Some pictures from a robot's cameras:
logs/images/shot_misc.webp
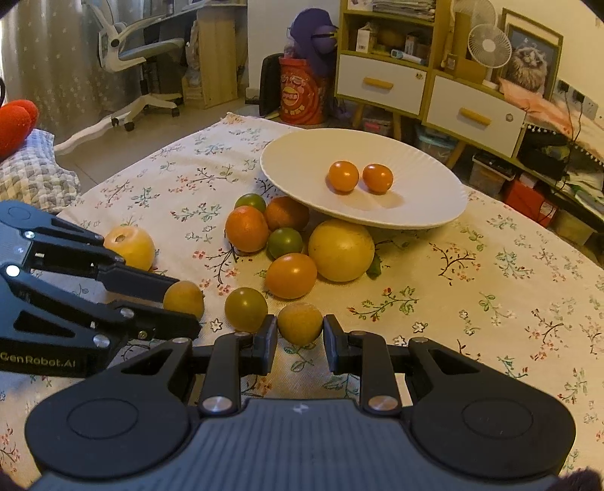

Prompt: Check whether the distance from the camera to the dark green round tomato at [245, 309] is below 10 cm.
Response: No

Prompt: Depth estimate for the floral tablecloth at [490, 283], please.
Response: 20.7 cm

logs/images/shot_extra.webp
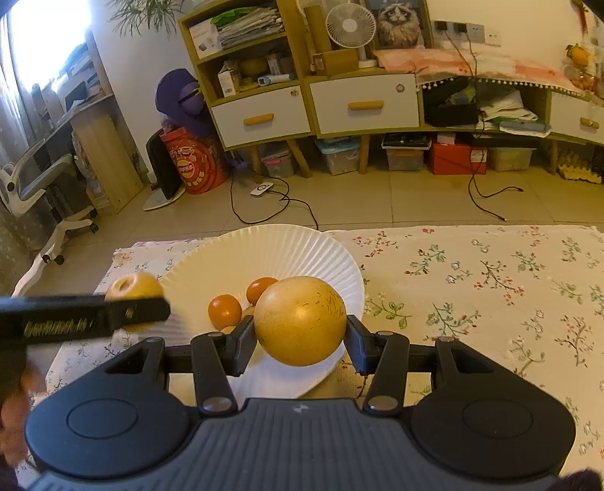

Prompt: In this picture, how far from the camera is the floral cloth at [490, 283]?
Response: 22.2 cm

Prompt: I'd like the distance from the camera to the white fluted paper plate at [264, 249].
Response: 29.9 cm

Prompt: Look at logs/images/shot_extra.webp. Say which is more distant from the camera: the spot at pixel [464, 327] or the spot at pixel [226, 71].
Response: The spot at pixel [226, 71]

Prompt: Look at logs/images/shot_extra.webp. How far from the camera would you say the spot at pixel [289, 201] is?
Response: 102.1 cm

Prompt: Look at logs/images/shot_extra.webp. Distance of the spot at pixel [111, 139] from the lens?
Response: 134.0 cm

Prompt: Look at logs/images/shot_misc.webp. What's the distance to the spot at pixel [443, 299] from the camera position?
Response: 19.7 cm

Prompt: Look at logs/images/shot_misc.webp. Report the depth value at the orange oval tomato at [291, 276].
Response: 18.9 cm

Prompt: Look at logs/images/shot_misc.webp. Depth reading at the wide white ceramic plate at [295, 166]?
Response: 28.4 cm

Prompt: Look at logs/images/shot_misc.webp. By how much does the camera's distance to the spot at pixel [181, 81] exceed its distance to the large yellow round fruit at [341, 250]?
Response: 131.7 cm

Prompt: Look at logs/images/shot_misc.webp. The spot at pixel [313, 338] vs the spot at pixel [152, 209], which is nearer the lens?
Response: The spot at pixel [313, 338]

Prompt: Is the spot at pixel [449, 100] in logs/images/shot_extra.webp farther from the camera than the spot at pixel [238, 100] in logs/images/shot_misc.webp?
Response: No

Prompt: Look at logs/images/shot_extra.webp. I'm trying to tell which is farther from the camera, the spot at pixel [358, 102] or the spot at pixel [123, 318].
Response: The spot at pixel [358, 102]

